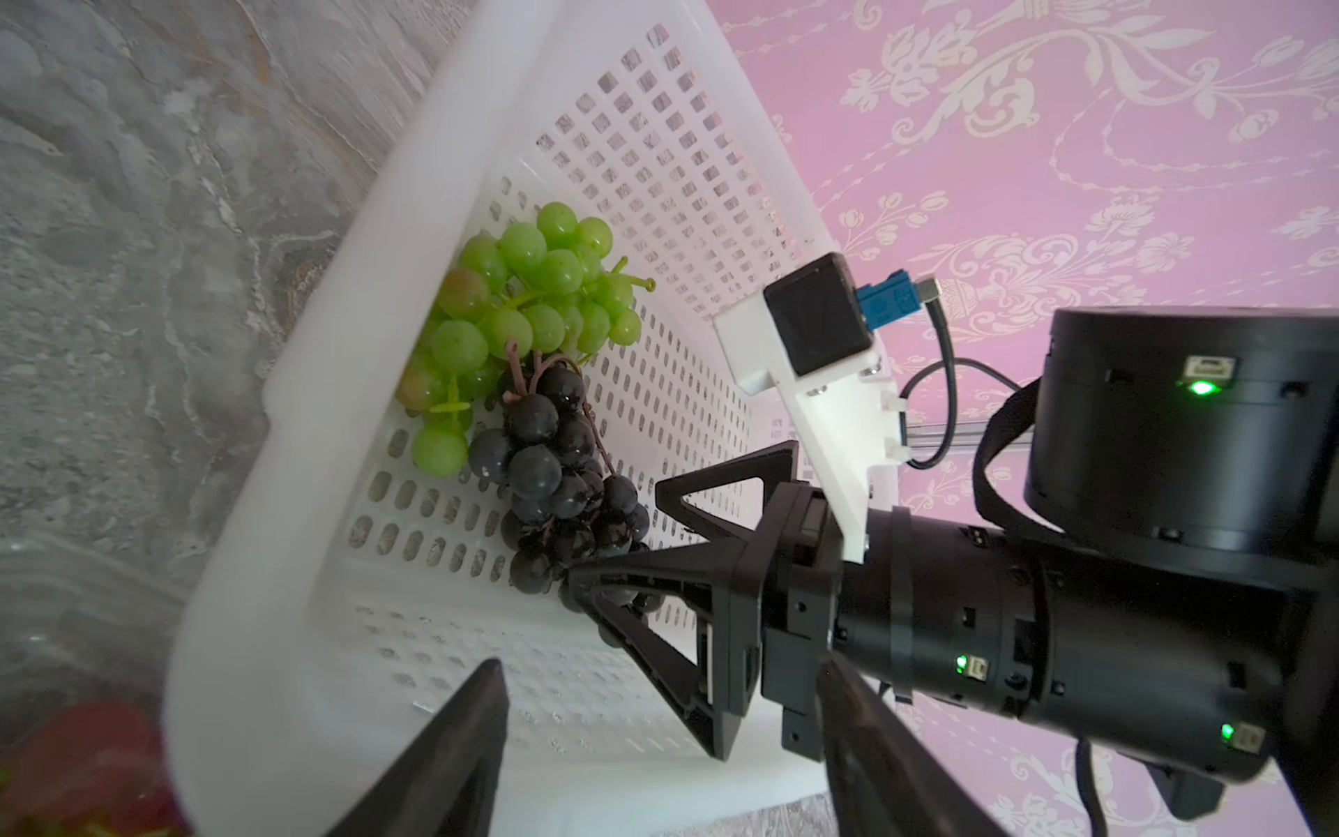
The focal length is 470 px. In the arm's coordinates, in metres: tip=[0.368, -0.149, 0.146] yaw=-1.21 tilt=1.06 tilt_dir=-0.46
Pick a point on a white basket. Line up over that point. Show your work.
White basket: pixel (240, 616)
Spot straight below the gripper: (383, 598)
Error right in the picture ≈ -0.062 m
Error up in the picture ≈ 0.018 m, ignoring height (the point only appears below the landing spot because of the viewpoint)
Picture right, in the arm's axes = (cos(yaw), sin(yaw)) = (cos(-1.21), sin(-1.21)) = (0.353, -0.936)
Picture up, in the arm's axes = (-sin(yaw), cos(yaw)) = (0.936, 0.353)
Move = error right × picture right + error up × picture up = -0.062 × (0.353, -0.936) + 0.018 × (0.936, 0.353) = (-0.005, 0.064) m
Goal = tip + move = (0.368, -0.149) + (-0.005, 0.064) = (0.363, -0.085) m
Length of the move = √((-0.005)² + 0.064²) = 0.064 m
Lined up before the move (within 0.02 m)? 0.064 ≥ 0.02, so no
